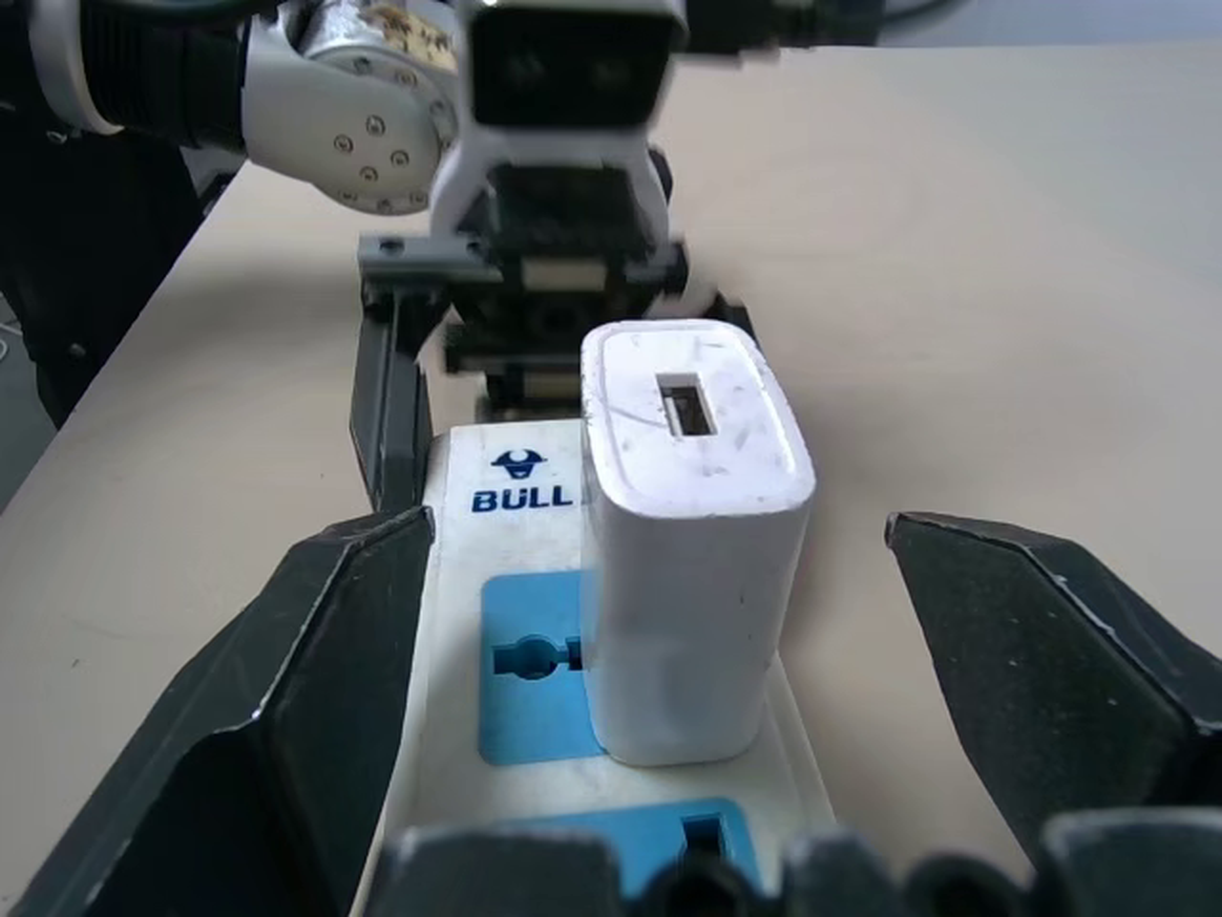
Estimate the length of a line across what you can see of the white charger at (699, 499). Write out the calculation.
Real size ≈ 6.0 cm
Edges: (698, 319), (701, 761)
Size in pixels = √((701 − 698)² + (761 − 319)²) = 442 px
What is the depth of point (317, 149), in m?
0.243
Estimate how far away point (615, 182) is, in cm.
17.6
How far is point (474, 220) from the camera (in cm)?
18.2
